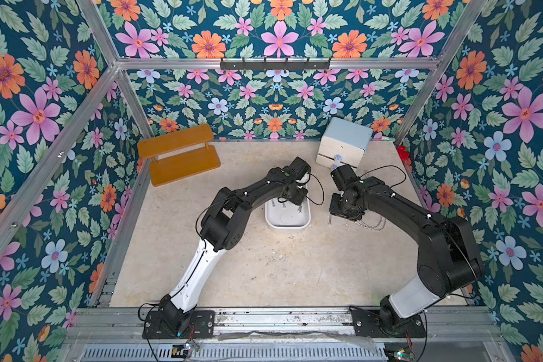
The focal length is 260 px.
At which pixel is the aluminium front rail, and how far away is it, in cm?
(468, 333), 74.9 cm
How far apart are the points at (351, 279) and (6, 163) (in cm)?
97.3
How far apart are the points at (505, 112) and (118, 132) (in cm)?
127.7
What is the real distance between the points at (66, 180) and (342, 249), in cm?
90.1
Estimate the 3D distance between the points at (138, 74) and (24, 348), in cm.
88.1
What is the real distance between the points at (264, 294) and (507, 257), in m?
0.703
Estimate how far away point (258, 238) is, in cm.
92.0
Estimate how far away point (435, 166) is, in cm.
100.8
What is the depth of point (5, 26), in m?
0.572
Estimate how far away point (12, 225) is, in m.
0.546
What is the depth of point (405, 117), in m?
1.151
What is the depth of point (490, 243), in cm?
77.8
